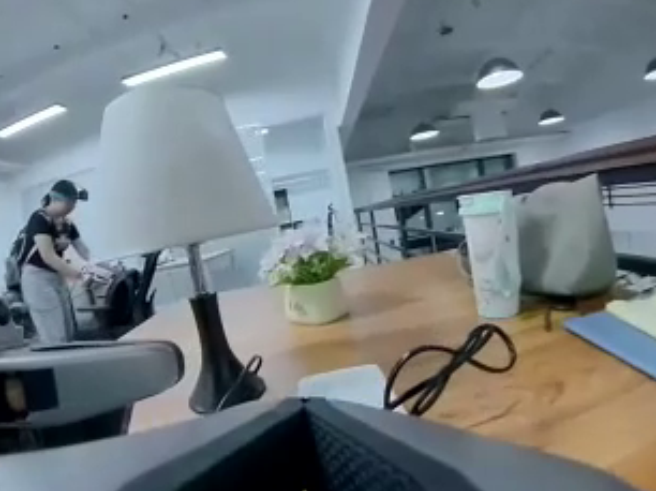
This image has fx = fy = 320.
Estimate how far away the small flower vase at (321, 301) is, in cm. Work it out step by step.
Real span ≈ 11.4 cm
Endpoints: (285, 308), (344, 298)
Span in pixels = √((344 − 285)² + (308 − 298)²) = 60 px
Depth = focal length × real span / span in pixels = 320 × 11.4 / 60 = 60.8 cm
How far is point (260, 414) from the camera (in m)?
0.10
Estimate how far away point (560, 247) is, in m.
0.41
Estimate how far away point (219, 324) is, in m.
0.37
